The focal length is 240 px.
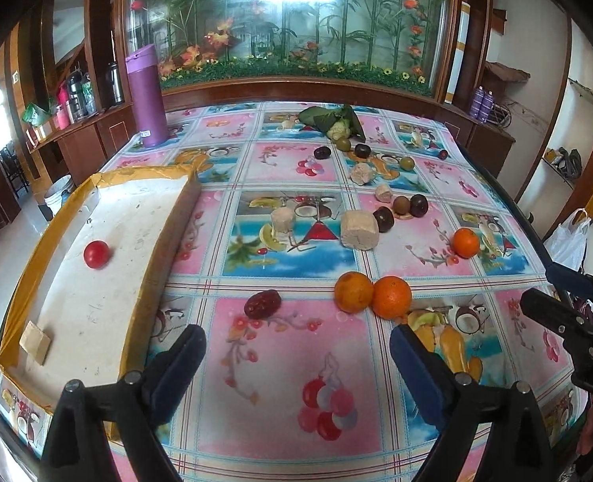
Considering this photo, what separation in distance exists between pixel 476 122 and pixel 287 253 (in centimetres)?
147.1

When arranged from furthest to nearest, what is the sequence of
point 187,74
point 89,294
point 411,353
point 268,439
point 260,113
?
point 187,74 > point 260,113 > point 89,294 > point 268,439 > point 411,353

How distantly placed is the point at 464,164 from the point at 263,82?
1034mm

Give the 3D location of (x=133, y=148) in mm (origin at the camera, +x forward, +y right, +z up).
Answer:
(411, -348, 206)

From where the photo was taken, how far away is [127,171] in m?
0.265

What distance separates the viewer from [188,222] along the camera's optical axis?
255 millimetres

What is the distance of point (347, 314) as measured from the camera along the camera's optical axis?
7.37 inches

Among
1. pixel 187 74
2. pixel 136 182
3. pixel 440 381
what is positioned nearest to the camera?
pixel 440 381

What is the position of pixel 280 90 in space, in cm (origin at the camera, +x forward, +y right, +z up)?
(108.0, -8.3, 77.8)

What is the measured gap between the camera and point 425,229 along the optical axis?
264mm

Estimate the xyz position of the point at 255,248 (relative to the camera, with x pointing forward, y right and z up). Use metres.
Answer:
(0.233, -0.040, -0.007)

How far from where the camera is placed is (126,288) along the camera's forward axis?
0.189 metres

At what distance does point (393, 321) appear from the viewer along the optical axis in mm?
183

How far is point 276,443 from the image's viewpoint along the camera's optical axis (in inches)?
4.56

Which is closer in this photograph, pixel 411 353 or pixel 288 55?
pixel 411 353

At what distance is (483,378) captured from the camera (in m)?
0.139

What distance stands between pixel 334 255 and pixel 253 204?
114 mm

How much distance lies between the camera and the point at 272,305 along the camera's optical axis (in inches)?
7.11

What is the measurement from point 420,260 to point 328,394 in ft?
0.536

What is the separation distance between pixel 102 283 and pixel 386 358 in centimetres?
27.7

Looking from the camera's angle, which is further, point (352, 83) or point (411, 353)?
point (352, 83)

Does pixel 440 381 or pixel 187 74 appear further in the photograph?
pixel 187 74

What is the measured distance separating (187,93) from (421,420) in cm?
147.1
